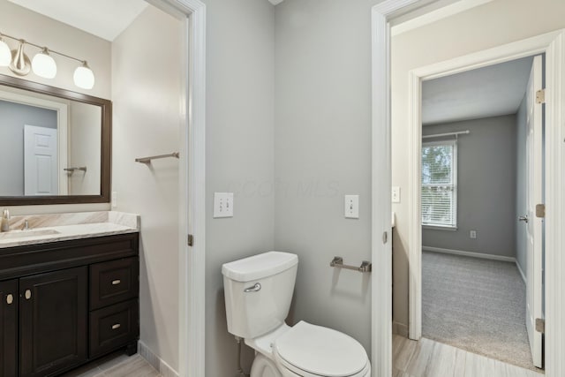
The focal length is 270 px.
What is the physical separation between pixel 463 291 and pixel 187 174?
134 inches

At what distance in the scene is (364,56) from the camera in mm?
1364

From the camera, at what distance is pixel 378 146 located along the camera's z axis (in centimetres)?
130

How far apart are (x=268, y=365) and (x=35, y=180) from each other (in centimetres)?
214

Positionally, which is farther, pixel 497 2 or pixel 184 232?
pixel 497 2

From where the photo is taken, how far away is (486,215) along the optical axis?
4582mm

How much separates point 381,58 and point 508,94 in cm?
332

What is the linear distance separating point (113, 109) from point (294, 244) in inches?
79.5

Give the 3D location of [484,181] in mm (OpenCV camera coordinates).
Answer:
(3478, -122, 4586)

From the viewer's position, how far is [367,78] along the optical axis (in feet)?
4.43

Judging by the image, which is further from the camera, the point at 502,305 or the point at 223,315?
the point at 502,305

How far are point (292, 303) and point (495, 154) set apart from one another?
15.4ft

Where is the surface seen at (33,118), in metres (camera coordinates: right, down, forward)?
(-1.90, -0.53, 2.03)

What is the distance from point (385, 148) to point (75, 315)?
6.95 ft

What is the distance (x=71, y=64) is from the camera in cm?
222

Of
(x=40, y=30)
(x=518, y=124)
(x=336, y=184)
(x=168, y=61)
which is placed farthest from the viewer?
(x=518, y=124)

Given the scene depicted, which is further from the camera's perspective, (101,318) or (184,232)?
(101,318)

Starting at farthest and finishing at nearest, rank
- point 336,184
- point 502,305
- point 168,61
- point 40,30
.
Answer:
point 502,305
point 40,30
point 168,61
point 336,184

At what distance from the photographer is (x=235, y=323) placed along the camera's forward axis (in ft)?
4.25

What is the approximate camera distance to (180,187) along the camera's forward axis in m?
1.33

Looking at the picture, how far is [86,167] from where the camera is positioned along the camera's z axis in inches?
88.0

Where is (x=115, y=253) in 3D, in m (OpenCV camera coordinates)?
(-1.18, 0.46, 1.88)

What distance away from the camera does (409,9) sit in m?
1.27
